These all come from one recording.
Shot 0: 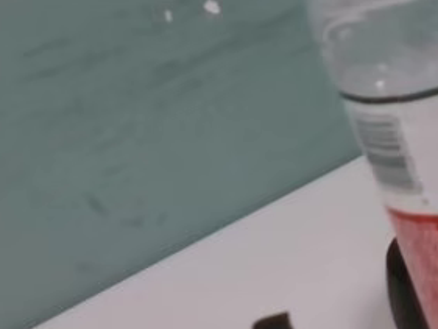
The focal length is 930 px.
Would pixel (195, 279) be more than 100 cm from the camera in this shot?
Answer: No
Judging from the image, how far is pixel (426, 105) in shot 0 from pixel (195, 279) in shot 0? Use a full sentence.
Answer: A straight line from pixel (426, 105) in shot 0 to pixel (195, 279) in shot 0 would be 28.1 cm long.
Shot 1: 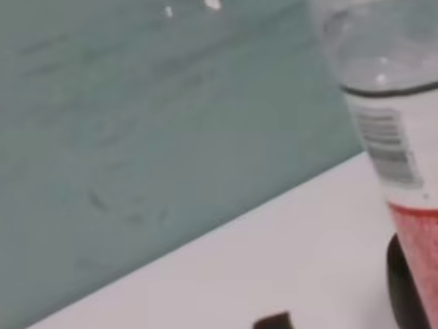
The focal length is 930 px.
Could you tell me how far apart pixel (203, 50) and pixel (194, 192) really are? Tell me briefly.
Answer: As the crow flies, pixel (203, 50) to pixel (194, 192) is 8.3 cm.
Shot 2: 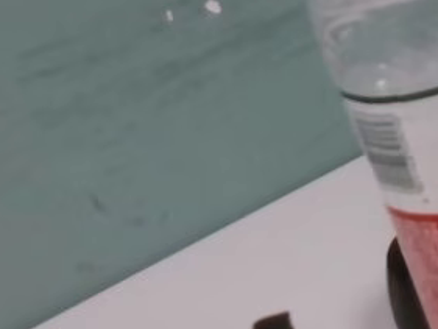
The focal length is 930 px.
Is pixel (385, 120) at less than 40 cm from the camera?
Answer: Yes
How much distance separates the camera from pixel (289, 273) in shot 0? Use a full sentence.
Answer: Seen from the camera, pixel (289, 273) in shot 0 lies at a depth of 47.1 cm.
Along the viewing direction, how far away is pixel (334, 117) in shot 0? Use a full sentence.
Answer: In camera coordinates, pixel (334, 117) in shot 0 has a depth of 57.5 cm.
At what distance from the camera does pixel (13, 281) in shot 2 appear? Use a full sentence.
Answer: The distance from the camera to pixel (13, 281) in shot 2 is 52.1 cm.
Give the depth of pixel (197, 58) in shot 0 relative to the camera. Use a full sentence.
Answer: Pixel (197, 58) in shot 0 lies at roughly 53.6 cm from the camera.
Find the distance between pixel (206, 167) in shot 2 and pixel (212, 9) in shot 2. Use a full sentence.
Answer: Between pixel (206, 167) in shot 2 and pixel (212, 9) in shot 2, the distance is 9.2 cm.
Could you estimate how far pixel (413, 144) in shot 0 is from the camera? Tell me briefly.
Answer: The scene depth at pixel (413, 144) in shot 0 is 25.0 cm.
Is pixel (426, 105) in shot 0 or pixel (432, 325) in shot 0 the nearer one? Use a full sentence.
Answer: Of pixel (426, 105) in shot 0 and pixel (432, 325) in shot 0, the lower depth value goes to pixel (426, 105) in shot 0.
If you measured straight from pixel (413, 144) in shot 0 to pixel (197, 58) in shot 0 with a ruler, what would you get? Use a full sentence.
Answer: The distance of pixel (413, 144) in shot 0 from pixel (197, 58) in shot 0 is about 29.8 cm.
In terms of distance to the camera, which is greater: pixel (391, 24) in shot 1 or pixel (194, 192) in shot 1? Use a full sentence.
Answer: Of the two, pixel (391, 24) in shot 1 and pixel (194, 192) in shot 1, the farther is pixel (194, 192) in shot 1.
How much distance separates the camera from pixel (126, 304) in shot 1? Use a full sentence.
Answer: The z-distance from the camera to pixel (126, 304) in shot 1 is 50.4 cm.
